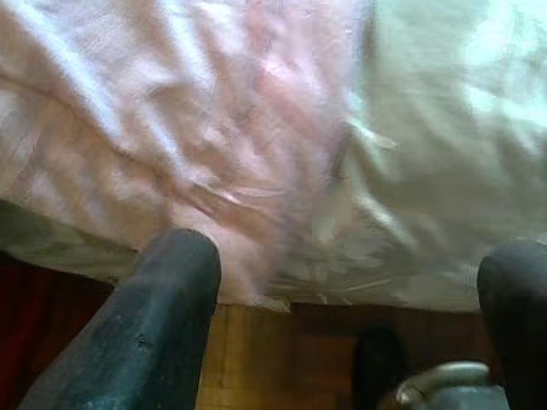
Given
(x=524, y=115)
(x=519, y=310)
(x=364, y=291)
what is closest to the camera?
(x=519, y=310)

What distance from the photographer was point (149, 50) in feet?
0.794

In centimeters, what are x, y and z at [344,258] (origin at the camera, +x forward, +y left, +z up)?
(30.1, -4.3, -3.3)

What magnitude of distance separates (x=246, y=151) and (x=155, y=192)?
5.1 cm

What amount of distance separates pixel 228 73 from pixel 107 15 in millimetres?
60

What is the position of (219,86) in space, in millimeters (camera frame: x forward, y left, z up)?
(244, 25, 56)

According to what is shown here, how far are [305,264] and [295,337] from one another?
416 mm

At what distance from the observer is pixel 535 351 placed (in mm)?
74

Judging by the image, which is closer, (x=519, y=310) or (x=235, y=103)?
(x=519, y=310)

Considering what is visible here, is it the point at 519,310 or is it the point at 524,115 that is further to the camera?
the point at 524,115

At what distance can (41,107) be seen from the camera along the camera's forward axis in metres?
0.238

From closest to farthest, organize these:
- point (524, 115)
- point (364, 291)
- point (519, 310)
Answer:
point (519, 310) < point (524, 115) < point (364, 291)

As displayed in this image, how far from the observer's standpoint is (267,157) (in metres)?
0.249

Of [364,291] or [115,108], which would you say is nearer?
[115,108]

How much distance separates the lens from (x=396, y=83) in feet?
0.817

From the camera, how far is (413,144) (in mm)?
252

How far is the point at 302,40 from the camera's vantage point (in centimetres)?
24.6

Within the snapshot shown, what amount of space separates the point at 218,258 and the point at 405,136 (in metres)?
0.175

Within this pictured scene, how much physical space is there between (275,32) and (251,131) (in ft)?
0.160

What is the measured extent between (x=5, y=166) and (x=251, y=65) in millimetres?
126

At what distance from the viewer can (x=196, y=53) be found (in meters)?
0.244

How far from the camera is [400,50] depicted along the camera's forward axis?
249 mm

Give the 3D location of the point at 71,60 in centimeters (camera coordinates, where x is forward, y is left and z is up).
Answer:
(23.6, 9.1, 6.5)
